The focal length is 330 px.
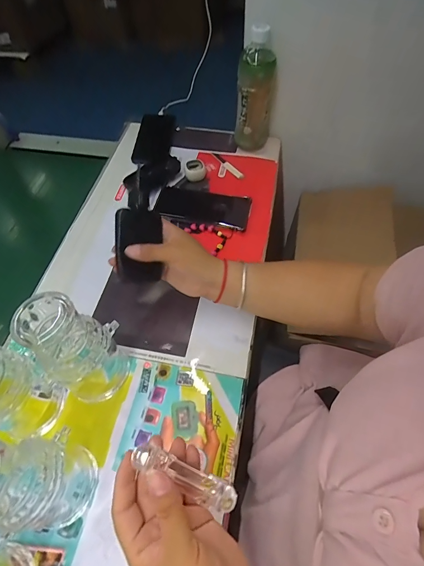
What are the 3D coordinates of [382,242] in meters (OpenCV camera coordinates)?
(0.360, -0.084, 0.702)

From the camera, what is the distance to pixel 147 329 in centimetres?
46.8

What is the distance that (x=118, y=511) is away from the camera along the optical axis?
0.252 meters

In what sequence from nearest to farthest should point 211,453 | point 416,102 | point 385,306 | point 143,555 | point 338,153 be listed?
point 143,555 < point 385,306 < point 211,453 < point 416,102 < point 338,153

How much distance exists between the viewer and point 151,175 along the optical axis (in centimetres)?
62.2

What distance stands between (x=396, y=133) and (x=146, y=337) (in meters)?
0.512

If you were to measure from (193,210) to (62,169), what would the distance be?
1.402 ft

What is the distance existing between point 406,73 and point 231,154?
0.341 metres

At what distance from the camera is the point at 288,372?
1.831ft

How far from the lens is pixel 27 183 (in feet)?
2.776

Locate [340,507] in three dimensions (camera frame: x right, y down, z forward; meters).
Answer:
(0.101, 0.175, 0.259)

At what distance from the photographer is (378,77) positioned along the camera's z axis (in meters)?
0.396

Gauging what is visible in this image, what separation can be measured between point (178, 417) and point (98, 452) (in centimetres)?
10.1

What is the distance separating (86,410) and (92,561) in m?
0.149

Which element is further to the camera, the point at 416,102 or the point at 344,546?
the point at 416,102

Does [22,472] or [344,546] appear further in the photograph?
[22,472]

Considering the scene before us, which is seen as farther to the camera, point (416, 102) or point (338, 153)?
point (338, 153)

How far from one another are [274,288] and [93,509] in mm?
320

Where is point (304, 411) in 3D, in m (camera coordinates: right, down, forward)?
(0.134, 0.185, 0.482)

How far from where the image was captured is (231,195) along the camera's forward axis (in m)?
0.602

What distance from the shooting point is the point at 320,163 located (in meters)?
0.718

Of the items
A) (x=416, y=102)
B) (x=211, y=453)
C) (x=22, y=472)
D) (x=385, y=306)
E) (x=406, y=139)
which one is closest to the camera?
(x=22, y=472)

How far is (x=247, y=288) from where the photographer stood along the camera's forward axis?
0.423 metres
